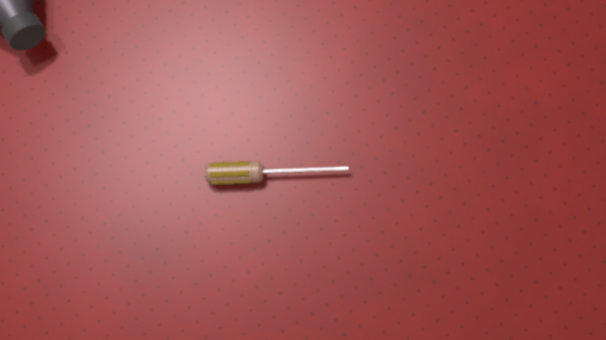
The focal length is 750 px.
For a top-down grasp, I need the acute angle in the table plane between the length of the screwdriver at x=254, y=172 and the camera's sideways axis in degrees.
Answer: About 1 degree.
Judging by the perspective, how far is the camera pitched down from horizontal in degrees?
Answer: About 75 degrees.
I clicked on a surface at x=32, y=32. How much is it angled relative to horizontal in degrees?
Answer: About 90 degrees.
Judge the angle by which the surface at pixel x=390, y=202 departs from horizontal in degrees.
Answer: About 0 degrees.
